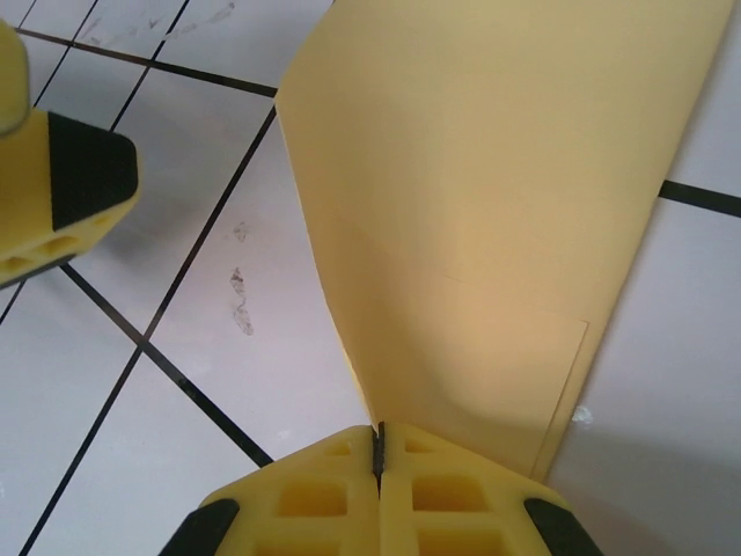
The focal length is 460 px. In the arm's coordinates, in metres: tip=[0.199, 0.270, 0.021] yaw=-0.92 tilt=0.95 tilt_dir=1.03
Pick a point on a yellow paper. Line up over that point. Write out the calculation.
Yellow paper: at (482, 145)
Where the gripper would land: (406, 453)
Gap right in the picture ≈ 0.027 m
Gap up in the picture ≈ 0.072 m
Picture right, in the arm's axes = (cos(yaw), sin(yaw)) = (cos(-0.92), sin(-0.92)) = (0.606, -0.796)
Picture up, in the arm's axes = (-sin(yaw), cos(yaw)) = (0.796, 0.606)
Move = gap right × picture right + gap up × picture up = 0.027 × (0.606, -0.796) + 0.072 × (0.796, 0.606) = (0.074, 0.022) m
Target = tip + move = (0.199, 0.270) + (0.074, 0.022) = (0.273, 0.292) m
Distance to move = √(0.074² + 0.022²) = 0.077 m
Lined up before moving (within 0.02 m)? 0.077 ≥ 0.02, so no
